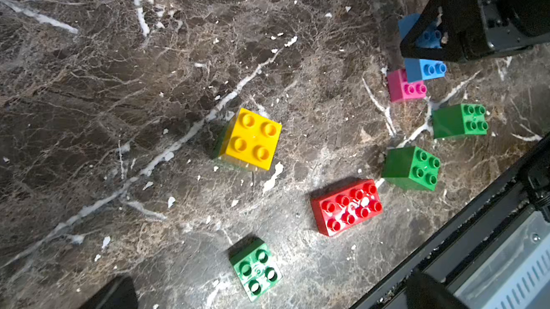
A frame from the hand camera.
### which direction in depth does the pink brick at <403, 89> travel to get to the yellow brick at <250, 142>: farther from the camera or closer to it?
closer

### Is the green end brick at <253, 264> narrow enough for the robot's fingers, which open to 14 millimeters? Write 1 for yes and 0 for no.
0

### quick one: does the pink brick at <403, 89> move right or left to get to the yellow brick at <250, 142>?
left

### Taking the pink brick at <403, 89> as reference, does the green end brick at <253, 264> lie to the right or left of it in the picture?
left

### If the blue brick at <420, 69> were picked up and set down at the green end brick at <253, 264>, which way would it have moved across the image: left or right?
left

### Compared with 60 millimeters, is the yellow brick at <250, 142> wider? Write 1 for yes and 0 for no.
0

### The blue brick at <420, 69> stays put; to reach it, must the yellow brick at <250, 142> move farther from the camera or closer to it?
farther

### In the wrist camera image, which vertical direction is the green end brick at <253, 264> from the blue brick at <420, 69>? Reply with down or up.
down

